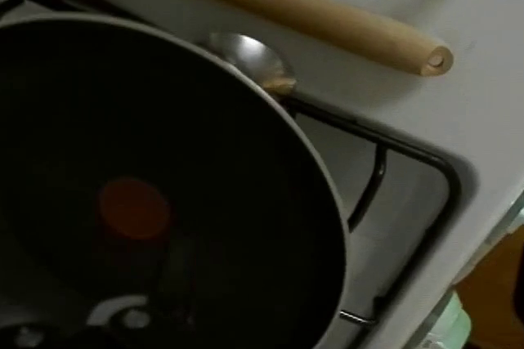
The small red disc and the long tan wooden utensil differ in depth, and the closer of them is the long tan wooden utensil.
The real-world width of the small red disc is close to 4.7 centimeters.
